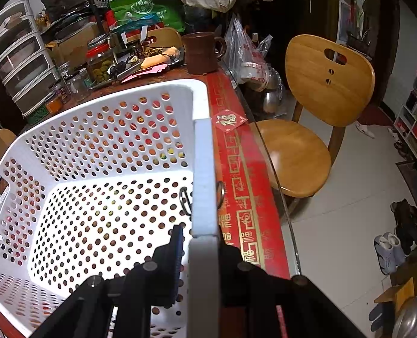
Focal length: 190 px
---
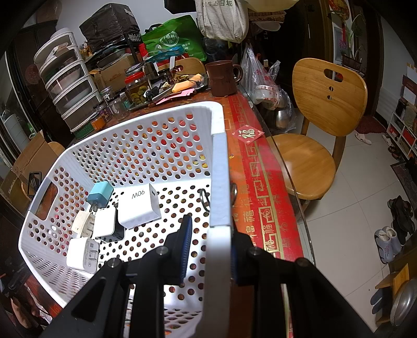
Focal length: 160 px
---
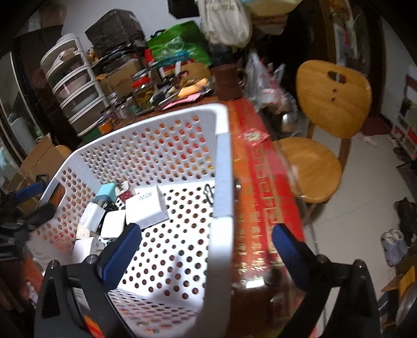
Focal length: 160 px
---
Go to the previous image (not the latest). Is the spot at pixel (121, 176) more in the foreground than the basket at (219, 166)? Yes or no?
no

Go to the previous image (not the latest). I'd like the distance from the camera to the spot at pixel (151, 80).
Around 57 cm.

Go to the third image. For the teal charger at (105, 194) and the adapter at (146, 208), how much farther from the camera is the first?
It's 5 cm deeper.

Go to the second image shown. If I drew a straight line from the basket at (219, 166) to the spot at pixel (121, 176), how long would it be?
Close to 23 cm.

